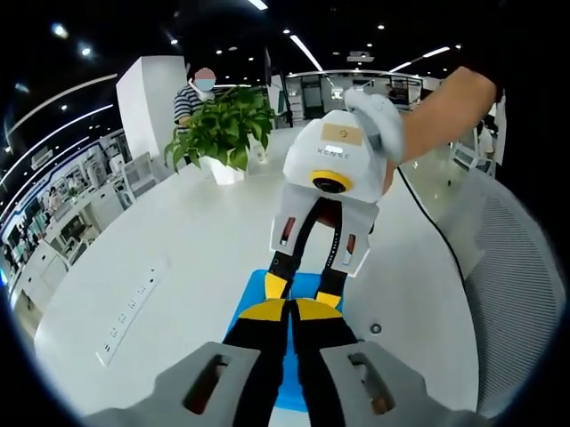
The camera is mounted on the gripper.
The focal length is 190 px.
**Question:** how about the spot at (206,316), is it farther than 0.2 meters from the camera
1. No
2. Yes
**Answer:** 2. Yes

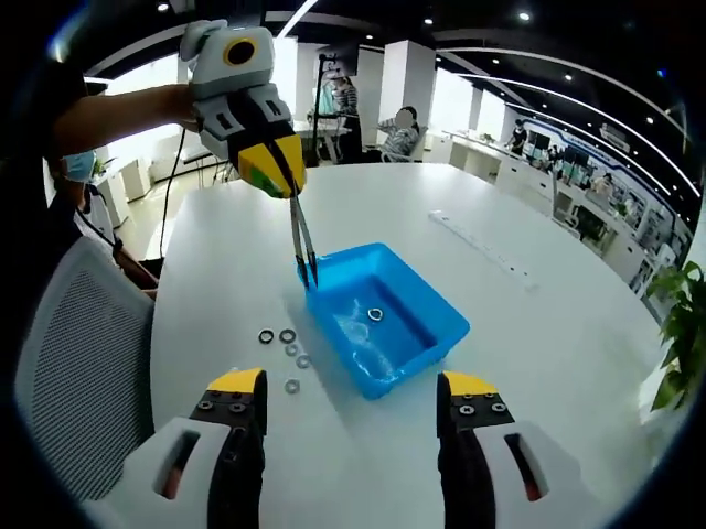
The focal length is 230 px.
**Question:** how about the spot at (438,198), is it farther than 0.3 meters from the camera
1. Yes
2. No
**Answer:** 1. Yes

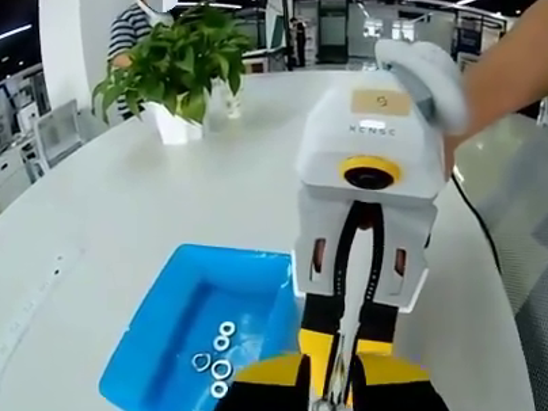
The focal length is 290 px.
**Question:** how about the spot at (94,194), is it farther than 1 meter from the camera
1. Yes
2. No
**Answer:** 2. No

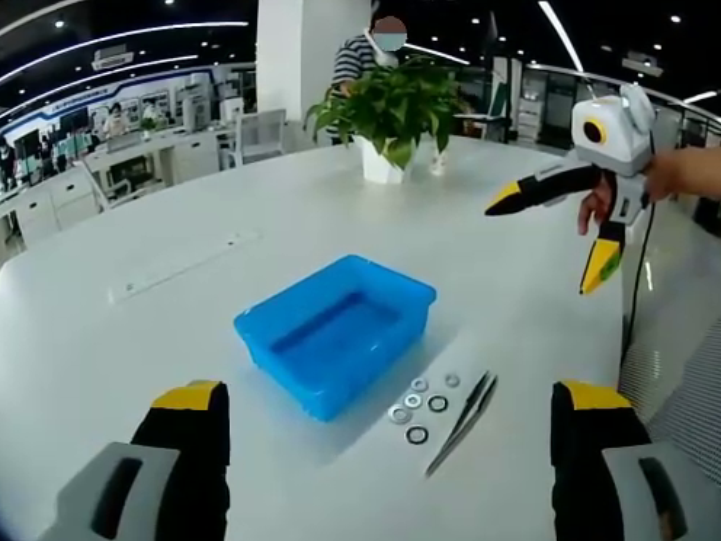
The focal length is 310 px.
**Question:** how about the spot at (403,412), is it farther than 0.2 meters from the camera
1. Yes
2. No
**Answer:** 1. Yes

